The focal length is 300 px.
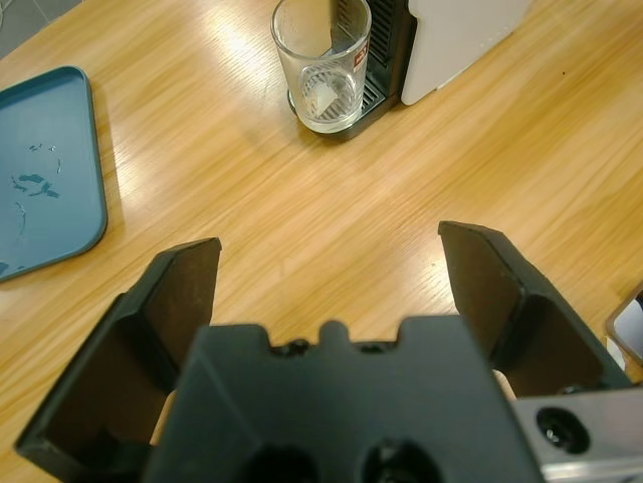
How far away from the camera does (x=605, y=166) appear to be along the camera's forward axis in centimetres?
29.1

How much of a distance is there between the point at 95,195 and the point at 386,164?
0.993 feet

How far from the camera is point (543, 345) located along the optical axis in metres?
0.074

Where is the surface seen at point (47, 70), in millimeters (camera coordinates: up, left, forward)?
(236, 349, 356)

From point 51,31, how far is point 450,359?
593 mm

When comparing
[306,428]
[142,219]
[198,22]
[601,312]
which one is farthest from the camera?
[198,22]

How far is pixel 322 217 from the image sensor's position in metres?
0.293

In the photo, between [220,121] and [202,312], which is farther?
[220,121]

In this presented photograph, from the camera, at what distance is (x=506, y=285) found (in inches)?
3.16

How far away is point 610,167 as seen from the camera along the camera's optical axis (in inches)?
11.41

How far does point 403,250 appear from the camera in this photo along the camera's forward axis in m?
0.282

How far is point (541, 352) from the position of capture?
0.245 ft

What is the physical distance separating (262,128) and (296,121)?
37mm

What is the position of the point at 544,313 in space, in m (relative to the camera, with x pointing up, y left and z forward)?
(-0.013, -0.053, 0.073)

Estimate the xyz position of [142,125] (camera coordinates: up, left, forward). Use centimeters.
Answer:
(15.0, 20.6, 32.9)

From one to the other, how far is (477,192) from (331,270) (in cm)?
16.2

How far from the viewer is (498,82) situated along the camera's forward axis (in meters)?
0.318

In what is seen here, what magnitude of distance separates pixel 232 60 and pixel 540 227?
1.224ft

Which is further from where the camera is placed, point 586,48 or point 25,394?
point 586,48

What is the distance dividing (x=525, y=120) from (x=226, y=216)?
0.323 m

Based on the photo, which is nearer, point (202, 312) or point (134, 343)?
point (134, 343)

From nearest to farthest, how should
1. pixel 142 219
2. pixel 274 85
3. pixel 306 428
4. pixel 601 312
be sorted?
pixel 306 428, pixel 601 312, pixel 142 219, pixel 274 85

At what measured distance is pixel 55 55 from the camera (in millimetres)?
360
